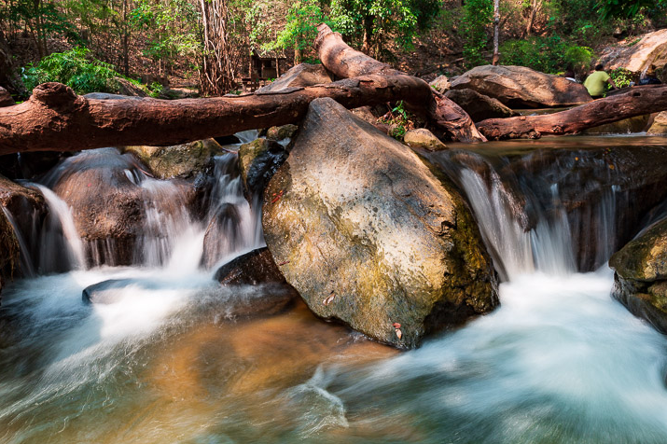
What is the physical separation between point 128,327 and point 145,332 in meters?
0.23

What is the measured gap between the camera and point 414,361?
2.84m

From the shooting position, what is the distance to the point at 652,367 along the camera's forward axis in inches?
105

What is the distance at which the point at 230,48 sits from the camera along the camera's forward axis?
10716 mm

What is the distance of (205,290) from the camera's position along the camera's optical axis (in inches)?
160

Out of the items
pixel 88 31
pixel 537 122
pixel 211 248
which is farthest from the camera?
pixel 88 31

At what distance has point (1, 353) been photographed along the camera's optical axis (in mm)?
3084

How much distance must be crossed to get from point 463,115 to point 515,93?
5852 millimetres

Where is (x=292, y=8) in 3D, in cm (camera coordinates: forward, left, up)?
(1199, 126, 648)

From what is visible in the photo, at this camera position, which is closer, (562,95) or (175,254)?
(175,254)

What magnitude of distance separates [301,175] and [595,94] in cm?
1196

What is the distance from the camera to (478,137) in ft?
22.0

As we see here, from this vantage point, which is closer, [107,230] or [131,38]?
[107,230]

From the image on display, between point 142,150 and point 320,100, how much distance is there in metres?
3.18

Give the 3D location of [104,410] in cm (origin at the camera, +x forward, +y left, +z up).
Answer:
(237, 143, -118)

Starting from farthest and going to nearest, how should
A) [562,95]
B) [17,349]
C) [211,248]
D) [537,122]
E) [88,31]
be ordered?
[88,31]
[562,95]
[537,122]
[211,248]
[17,349]

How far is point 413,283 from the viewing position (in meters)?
3.06

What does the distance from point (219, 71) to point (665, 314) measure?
403 inches

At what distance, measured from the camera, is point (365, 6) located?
12.5m

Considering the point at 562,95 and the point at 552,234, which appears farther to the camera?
the point at 562,95

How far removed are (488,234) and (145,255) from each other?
4090mm

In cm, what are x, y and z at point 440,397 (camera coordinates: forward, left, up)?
(255, -71, -116)

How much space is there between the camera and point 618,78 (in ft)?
51.0
